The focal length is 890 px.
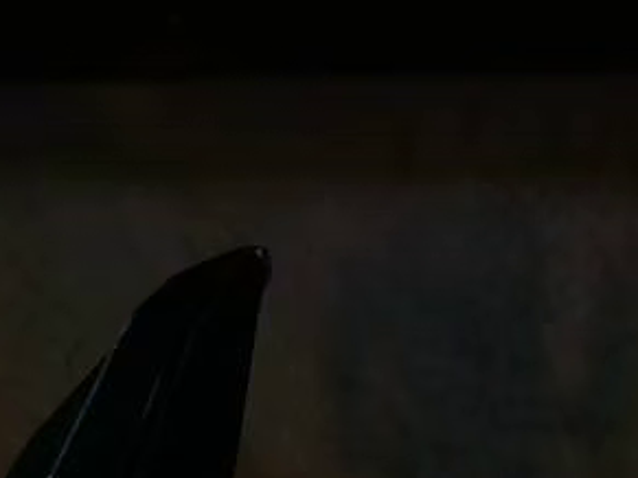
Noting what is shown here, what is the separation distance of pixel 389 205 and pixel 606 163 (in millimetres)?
67

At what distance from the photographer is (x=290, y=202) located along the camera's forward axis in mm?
278

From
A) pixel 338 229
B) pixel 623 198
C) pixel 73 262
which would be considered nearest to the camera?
pixel 623 198

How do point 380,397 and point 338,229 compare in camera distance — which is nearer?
point 338,229

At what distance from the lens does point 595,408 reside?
1.011ft

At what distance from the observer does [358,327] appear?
1.028 ft

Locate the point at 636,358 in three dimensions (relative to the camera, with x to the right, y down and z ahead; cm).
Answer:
(10.3, 3.9, 28.2)

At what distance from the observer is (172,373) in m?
0.084

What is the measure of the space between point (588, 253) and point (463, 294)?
0.046 metres

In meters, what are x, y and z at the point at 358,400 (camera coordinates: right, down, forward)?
(0.016, 0.060, 0.345)

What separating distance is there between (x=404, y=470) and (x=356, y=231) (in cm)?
13.7

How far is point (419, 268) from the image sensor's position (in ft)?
0.925

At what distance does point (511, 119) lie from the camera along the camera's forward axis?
0.749 ft

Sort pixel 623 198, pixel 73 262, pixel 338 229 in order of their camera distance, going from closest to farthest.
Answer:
pixel 623 198
pixel 338 229
pixel 73 262

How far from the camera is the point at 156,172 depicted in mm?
286

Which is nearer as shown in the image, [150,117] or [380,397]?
[150,117]

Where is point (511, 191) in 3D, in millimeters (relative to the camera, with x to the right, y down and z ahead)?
(54, -13, 247)

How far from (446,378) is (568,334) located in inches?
2.10

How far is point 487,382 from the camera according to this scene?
12.40 inches

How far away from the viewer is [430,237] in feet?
0.888

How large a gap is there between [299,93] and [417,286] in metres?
0.080

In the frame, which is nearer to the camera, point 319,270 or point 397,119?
point 397,119

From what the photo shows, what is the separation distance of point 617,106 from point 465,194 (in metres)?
0.054
